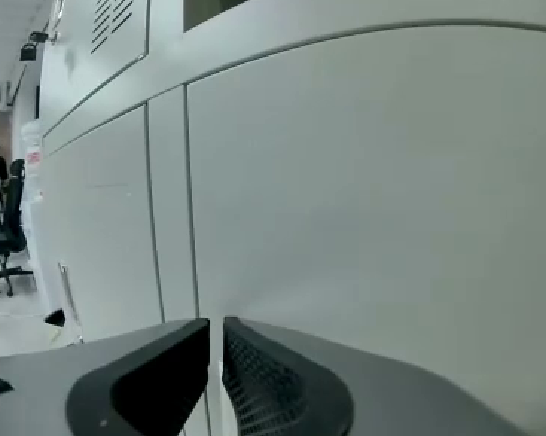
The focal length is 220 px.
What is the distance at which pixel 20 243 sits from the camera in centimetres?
120.7

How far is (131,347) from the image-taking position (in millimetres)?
68

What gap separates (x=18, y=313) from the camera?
0.848m

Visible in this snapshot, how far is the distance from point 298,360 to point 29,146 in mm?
1552

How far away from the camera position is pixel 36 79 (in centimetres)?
160.9

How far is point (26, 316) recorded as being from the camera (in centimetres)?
83.8

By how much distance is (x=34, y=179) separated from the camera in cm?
79.3

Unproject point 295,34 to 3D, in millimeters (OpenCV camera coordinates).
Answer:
(12, -68, 72)

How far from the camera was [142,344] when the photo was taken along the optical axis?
7.1 cm

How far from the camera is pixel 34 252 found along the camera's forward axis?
2.587 ft

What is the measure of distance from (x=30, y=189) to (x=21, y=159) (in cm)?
95.2

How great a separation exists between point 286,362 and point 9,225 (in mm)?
2468

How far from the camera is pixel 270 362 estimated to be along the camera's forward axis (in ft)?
0.252

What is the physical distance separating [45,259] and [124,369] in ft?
4.556

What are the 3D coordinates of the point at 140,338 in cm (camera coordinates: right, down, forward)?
(-5.3, 5.2, 7.7)

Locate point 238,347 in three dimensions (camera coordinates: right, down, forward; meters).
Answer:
(-0.013, 0.059, 0.094)
